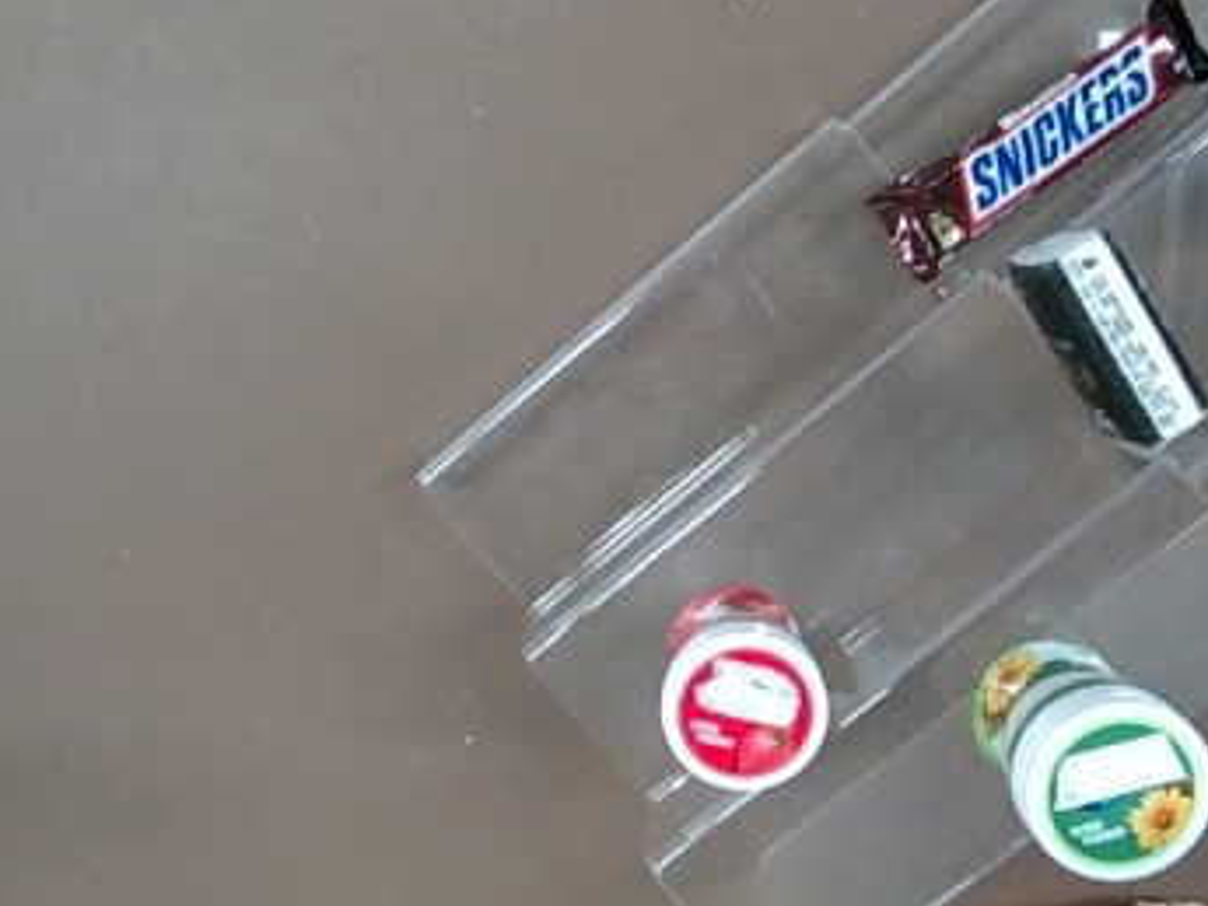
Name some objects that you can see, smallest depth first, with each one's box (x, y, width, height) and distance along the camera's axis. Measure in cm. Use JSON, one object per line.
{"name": "white jar with red label", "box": [658, 588, 172, 203], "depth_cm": 39.6}
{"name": "small black box", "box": [1008, 231, 200, 217], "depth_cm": 43.1}

